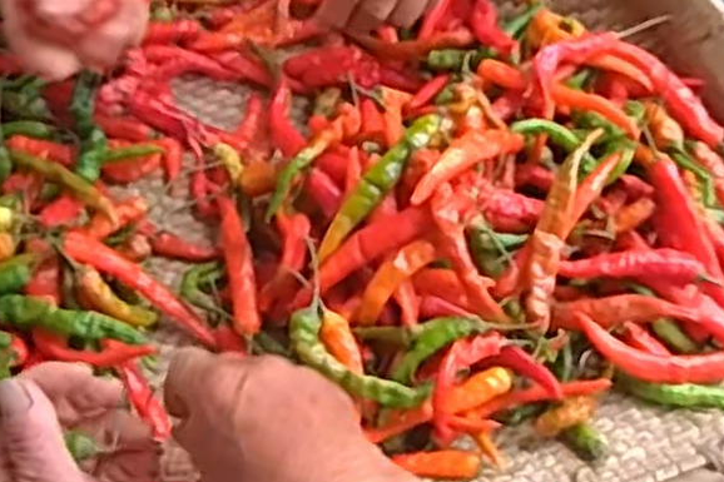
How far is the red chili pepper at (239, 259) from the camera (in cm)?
58.5
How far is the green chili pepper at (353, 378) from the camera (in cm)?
51.6
